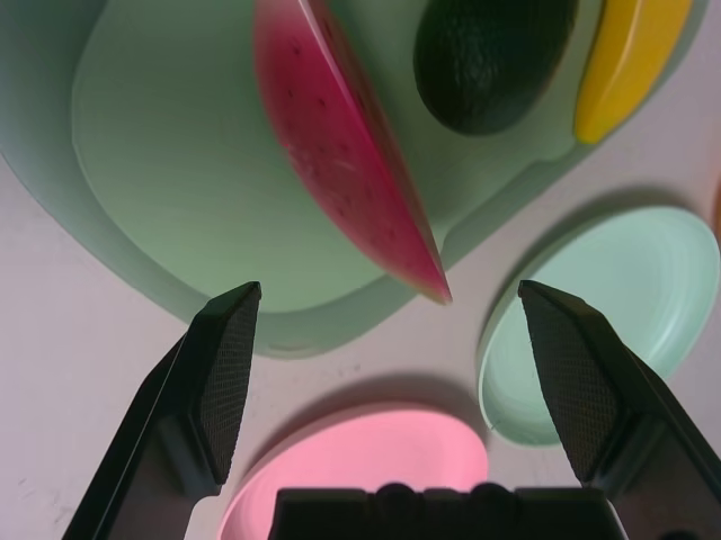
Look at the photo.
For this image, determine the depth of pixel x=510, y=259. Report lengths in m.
0.26 m

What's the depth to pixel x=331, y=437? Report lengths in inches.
11 in

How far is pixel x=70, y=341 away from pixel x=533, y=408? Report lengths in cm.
29 cm

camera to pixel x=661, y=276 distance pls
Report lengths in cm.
30 cm

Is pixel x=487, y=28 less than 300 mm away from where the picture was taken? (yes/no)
Yes

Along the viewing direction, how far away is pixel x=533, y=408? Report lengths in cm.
32 cm

